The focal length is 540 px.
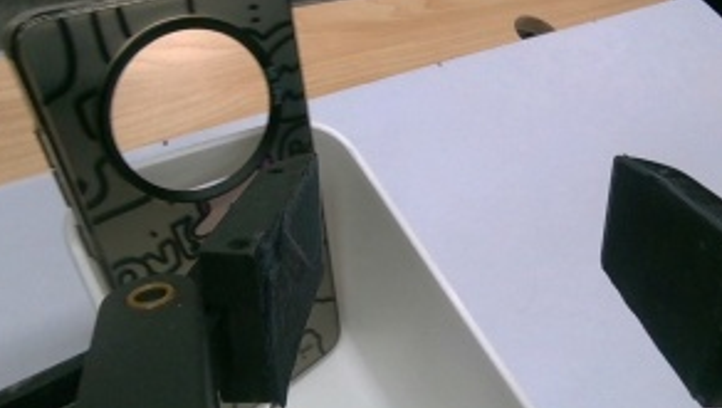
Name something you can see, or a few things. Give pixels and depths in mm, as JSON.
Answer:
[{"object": "plate", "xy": [184, 127], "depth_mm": 329}]

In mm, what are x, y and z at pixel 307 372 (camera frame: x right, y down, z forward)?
(-23, 76, 247)

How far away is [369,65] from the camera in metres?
0.402

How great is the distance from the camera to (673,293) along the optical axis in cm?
8.1

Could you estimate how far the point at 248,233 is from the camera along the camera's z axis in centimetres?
7.7

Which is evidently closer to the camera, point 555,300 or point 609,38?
point 555,300

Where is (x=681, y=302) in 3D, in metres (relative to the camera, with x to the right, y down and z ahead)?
(0.050, 0.015, 0.079)

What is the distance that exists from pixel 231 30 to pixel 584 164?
0.956 ft

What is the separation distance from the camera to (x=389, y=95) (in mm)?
361

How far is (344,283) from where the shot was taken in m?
0.240

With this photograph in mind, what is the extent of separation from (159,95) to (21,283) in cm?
13.9

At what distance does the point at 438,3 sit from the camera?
1.531 ft

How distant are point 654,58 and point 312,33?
0.318 m

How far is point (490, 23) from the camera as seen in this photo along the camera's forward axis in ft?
1.548

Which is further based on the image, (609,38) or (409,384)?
(609,38)

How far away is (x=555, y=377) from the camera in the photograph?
0.278 metres

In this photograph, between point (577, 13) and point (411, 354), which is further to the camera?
point (577, 13)

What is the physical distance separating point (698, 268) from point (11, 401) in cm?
9.1
